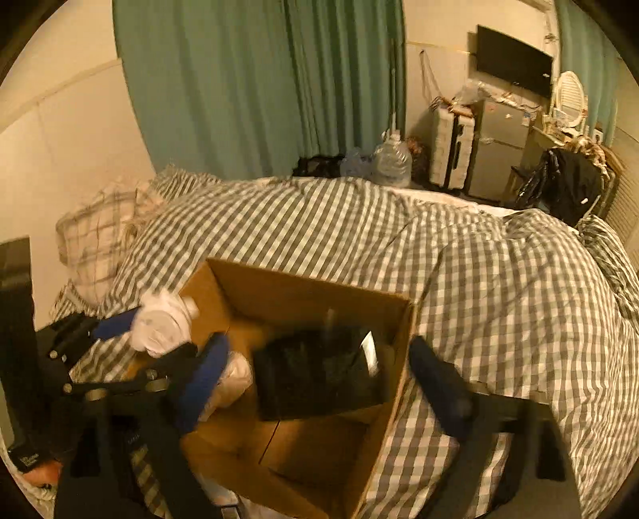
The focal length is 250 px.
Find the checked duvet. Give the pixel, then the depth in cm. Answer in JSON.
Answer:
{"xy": [499, 288], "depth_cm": 23.2}

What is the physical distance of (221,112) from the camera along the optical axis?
101.4 cm

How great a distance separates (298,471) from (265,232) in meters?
0.32

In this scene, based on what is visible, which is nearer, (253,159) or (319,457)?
(319,457)

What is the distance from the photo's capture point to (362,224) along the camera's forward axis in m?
0.39

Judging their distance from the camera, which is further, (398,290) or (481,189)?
(481,189)

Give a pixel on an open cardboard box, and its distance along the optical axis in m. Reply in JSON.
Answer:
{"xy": [304, 288], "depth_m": 0.228}

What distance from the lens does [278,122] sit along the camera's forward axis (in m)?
1.61

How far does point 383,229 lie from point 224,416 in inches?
13.90

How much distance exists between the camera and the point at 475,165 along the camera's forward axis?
4.644 feet

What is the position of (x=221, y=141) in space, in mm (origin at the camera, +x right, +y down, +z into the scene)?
(-514, -660, 1088)

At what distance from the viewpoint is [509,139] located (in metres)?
1.17

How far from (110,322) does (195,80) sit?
3.849 feet

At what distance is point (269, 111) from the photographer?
1.44 m

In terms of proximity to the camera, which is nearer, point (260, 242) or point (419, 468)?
point (419, 468)

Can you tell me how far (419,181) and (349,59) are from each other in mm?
1200

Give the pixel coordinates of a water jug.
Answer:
(391, 160)

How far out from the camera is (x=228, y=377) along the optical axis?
23.4 centimetres

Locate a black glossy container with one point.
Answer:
(320, 371)

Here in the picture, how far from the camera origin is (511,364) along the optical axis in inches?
6.60

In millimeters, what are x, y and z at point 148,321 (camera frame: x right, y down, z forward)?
(-122, 38, 141)
